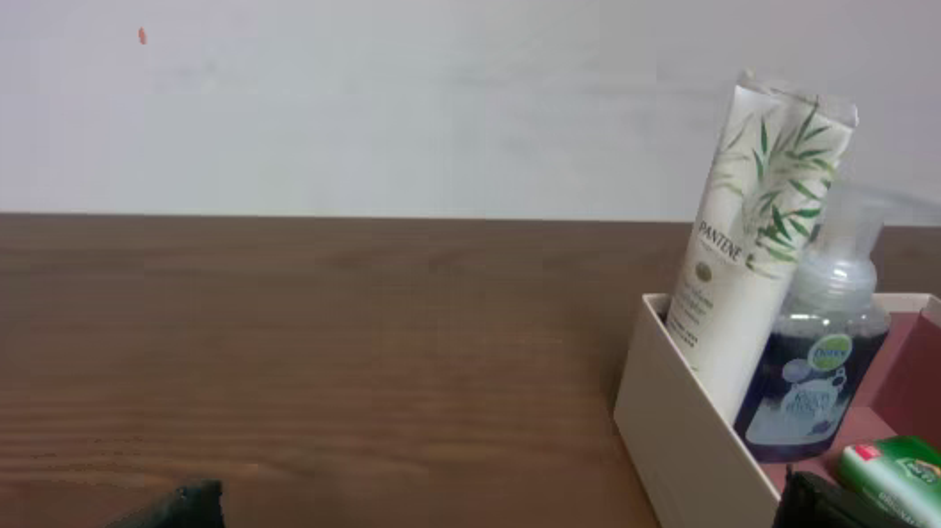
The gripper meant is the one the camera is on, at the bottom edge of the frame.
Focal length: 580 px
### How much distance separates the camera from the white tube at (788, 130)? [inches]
9.1

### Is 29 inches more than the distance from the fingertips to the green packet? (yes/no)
Yes

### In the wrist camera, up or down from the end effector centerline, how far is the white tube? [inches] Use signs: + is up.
1.3

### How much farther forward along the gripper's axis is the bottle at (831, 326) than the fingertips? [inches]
7.5

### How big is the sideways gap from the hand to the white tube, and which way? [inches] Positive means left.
-4.8

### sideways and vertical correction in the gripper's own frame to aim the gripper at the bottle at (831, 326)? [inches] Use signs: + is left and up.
-6.9, -2.7

